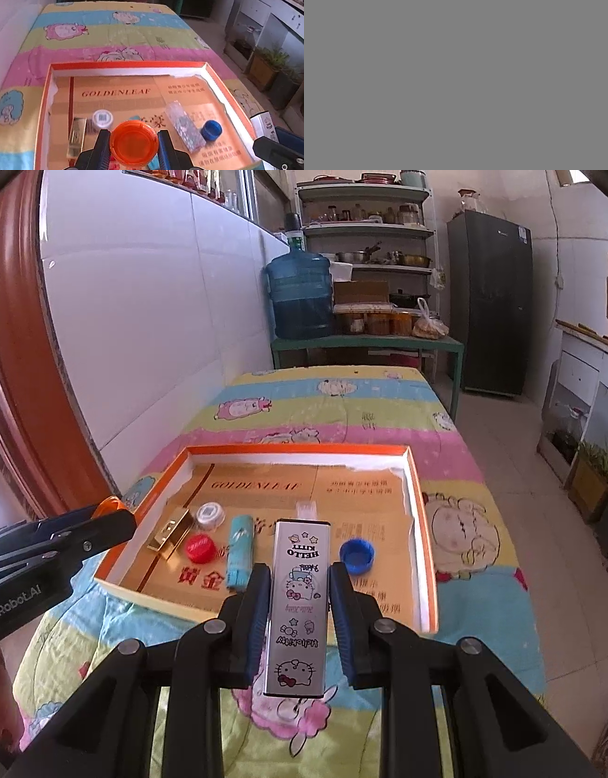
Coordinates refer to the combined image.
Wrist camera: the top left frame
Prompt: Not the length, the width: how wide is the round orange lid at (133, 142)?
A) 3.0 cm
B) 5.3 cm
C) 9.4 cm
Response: A)

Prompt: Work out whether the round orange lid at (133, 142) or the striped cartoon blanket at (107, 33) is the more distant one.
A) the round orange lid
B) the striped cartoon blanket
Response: B)

